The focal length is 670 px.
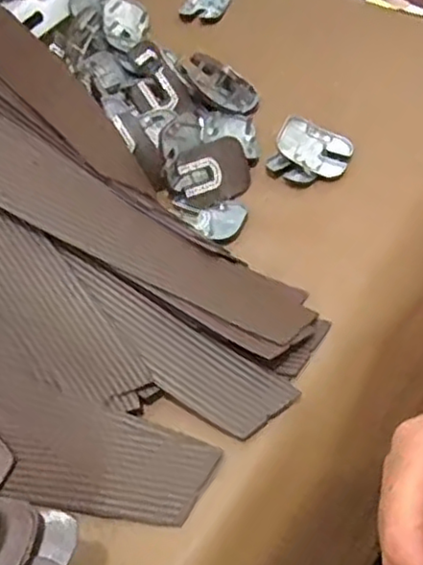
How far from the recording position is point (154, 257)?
28.7cm

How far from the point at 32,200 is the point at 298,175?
0.440 ft

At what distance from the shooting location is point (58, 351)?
283 millimetres

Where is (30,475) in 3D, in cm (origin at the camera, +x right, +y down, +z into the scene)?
(-6.8, 7.3, 26.2)

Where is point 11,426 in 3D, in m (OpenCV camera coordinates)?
(-0.077, 0.056, 0.271)

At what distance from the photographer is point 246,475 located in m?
0.26

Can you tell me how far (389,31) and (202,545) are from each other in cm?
35.6

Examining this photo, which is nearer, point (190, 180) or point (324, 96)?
point (190, 180)

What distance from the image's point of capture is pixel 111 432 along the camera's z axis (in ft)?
0.88

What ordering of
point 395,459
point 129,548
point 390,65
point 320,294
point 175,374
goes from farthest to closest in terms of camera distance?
point 390,65
point 320,294
point 175,374
point 129,548
point 395,459

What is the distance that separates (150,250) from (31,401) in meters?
0.08

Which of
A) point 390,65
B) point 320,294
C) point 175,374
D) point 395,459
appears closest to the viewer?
point 395,459

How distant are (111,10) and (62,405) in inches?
10.82

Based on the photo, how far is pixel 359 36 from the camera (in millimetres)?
456

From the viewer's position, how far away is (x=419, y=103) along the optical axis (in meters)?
0.44

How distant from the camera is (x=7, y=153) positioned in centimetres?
29.7

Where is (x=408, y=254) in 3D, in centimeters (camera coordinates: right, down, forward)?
(10.0, -1.4, 33.0)

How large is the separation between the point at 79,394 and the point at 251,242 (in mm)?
110

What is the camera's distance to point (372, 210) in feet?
1.10

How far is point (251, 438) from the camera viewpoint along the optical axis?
0.26 meters

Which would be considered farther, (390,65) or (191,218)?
(390,65)

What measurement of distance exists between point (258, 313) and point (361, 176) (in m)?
0.11

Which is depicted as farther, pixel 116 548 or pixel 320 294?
pixel 320 294
